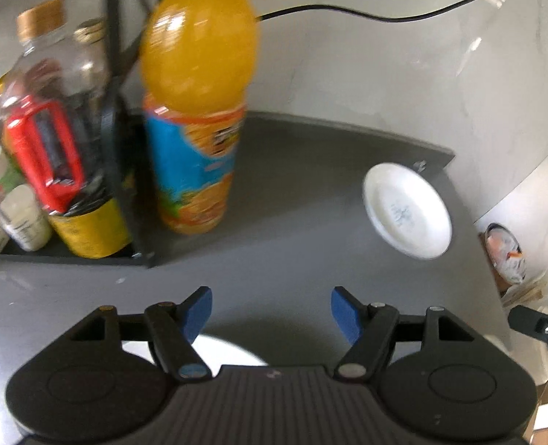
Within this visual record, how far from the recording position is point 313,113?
0.394m

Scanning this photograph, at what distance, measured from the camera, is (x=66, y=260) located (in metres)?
0.236

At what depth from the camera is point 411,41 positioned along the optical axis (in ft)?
0.930

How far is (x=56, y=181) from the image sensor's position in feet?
0.511

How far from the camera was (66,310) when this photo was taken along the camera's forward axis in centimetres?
22.1

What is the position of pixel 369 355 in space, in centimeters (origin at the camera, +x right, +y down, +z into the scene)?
(2.6, 3.6, 6.4)

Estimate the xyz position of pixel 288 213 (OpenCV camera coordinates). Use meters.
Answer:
(0.019, -0.012, 0.355)

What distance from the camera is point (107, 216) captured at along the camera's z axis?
0.662ft

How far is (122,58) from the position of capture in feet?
0.399

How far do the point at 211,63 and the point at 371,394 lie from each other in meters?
0.171

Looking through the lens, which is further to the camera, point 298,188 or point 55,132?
point 298,188

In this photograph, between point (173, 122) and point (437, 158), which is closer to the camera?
point (173, 122)

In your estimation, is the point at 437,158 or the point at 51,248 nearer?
the point at 51,248

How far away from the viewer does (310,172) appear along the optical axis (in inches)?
15.88

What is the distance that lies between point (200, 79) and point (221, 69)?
0.045ft

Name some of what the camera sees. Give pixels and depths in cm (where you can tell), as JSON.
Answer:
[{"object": "white dish", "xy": [217, 348], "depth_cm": 22.2}, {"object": "black wire rack", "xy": [111, 104]}]

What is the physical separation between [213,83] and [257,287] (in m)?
0.214

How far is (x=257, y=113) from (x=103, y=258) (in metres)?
0.282
